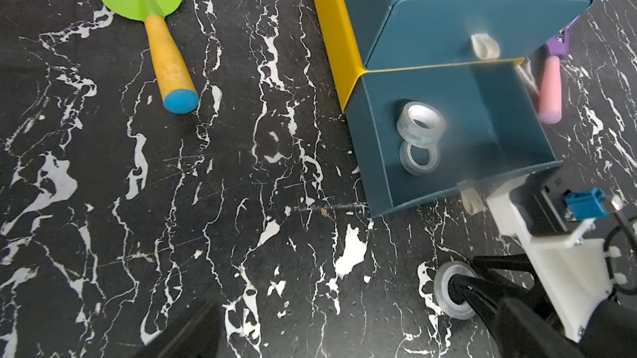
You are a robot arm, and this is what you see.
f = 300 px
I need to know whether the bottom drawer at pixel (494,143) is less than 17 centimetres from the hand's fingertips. Nope
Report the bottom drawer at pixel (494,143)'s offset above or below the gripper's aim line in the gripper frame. 6.3 centimetres down
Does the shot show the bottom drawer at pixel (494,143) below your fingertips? Nope
